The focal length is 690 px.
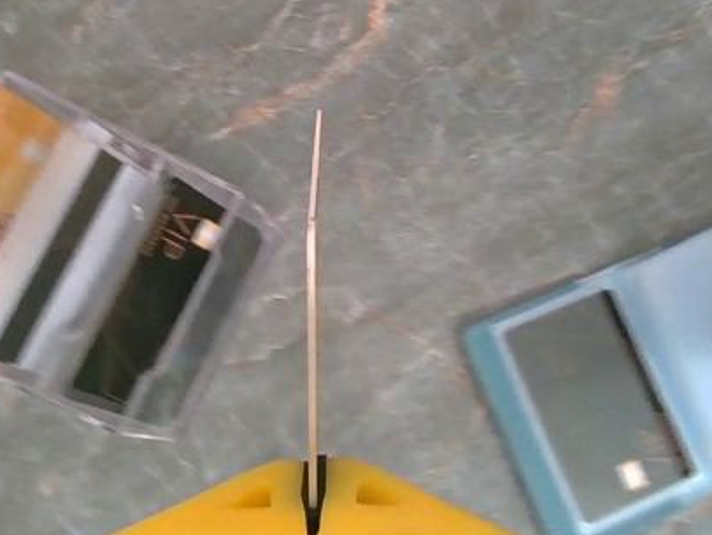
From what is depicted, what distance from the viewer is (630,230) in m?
0.322

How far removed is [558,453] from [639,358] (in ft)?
0.177

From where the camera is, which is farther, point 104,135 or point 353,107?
point 353,107

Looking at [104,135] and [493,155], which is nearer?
[104,135]

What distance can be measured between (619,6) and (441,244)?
14.7 cm

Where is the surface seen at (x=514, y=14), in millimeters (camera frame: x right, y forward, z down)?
(75, 330, -121)

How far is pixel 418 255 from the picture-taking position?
1.026 feet

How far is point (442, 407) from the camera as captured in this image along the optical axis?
306 millimetres

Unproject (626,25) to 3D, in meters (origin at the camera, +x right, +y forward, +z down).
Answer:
(0.129, 0.334, -0.116)

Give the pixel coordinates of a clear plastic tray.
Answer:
(242,241)

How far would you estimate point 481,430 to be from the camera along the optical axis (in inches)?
12.03

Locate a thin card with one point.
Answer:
[314,293]

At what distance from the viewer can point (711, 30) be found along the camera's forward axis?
13.26 inches

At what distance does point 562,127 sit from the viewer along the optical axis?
32.5 centimetres

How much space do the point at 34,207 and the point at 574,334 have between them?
22.5 centimetres

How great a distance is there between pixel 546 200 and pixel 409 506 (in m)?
0.261

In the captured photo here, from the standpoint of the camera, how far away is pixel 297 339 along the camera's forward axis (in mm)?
304

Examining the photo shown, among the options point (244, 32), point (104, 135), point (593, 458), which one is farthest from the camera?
point (244, 32)

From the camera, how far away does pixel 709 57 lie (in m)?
0.335
